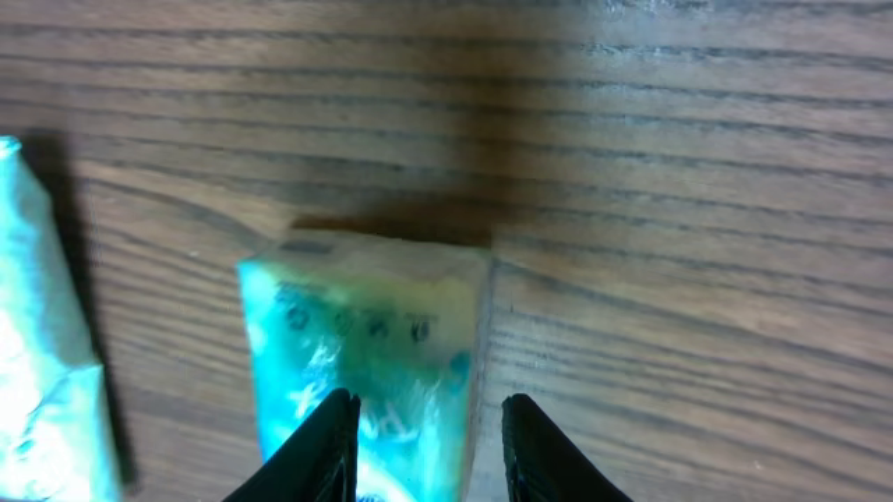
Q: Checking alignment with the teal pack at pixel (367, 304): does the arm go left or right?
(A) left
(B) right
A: A
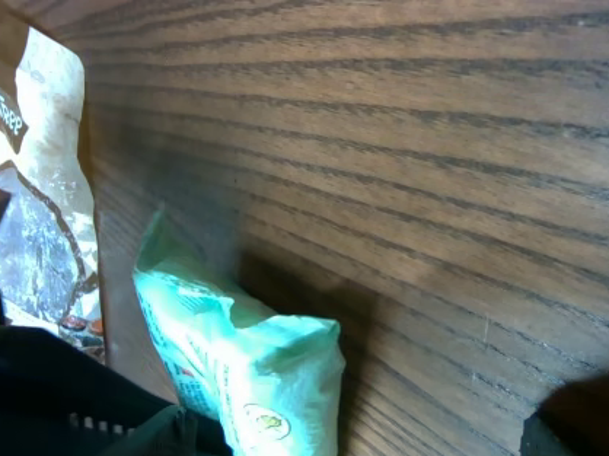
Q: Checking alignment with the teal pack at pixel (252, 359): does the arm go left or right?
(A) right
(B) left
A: B
